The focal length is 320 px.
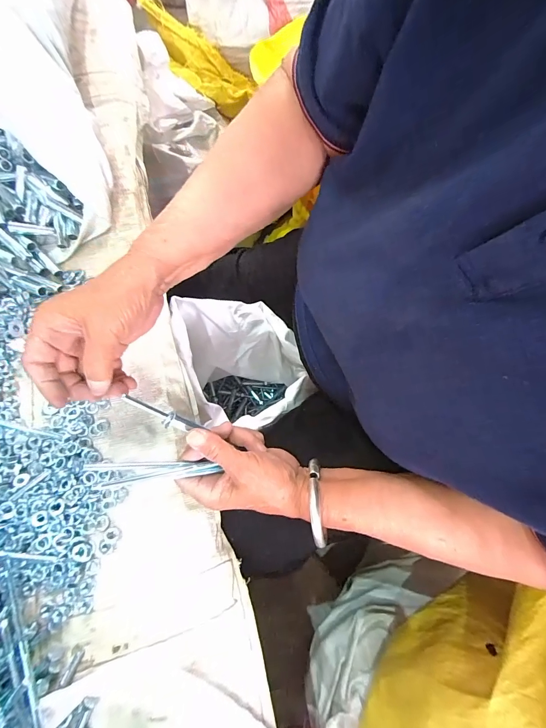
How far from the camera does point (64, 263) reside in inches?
15.27

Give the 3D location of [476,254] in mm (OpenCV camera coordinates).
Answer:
(110, -59, 175)

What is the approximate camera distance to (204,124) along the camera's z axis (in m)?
0.663

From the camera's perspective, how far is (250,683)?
0.279 metres

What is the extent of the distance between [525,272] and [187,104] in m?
0.747

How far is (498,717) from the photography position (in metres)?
0.262

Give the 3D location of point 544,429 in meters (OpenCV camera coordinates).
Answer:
(0.150, 0.036, 0.178)

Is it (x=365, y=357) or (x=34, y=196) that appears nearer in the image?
(x=365, y=357)

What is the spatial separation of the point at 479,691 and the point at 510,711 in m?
0.030

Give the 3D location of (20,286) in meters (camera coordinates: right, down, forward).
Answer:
(-0.291, -0.089, 0.371)

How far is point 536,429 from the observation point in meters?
0.182

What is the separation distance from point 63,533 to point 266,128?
16.24 inches

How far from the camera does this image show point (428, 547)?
0.275 m

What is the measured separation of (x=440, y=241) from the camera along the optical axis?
191 mm

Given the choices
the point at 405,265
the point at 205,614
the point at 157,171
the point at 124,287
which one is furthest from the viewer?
the point at 157,171

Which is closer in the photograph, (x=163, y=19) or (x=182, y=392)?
(x=182, y=392)

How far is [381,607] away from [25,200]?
690mm

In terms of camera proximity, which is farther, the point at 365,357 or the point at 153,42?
the point at 153,42

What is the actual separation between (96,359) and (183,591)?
224 mm

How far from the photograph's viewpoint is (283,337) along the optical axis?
538mm

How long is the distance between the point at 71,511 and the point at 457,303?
0.373 m

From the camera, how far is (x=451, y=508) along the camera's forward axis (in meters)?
0.272

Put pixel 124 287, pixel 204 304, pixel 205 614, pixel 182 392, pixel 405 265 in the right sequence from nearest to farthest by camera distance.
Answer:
1. pixel 405 265
2. pixel 124 287
3. pixel 205 614
4. pixel 182 392
5. pixel 204 304
